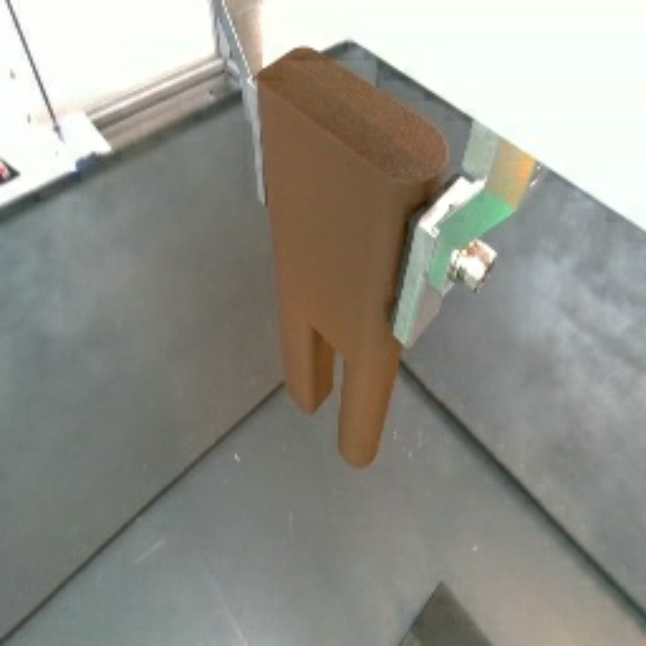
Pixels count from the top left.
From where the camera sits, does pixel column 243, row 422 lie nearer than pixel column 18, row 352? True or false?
false

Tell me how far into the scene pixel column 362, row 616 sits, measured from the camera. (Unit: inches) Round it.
roughly 13 inches

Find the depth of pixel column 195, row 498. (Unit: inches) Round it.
roughly 14 inches

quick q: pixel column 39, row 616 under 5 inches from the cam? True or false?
false

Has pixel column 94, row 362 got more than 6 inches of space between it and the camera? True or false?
true

